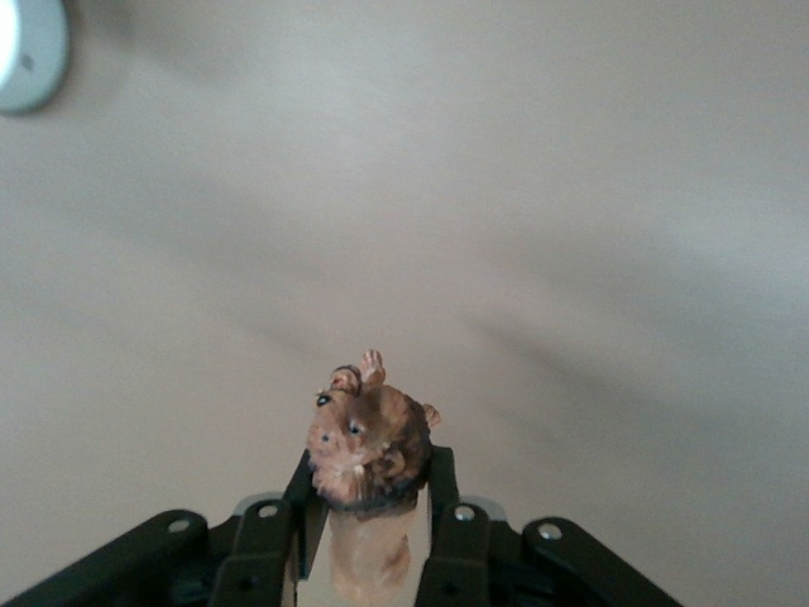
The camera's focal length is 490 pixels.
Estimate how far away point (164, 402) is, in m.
0.400
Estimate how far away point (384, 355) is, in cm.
35.5
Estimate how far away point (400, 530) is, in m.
0.144
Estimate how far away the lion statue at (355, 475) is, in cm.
12.9
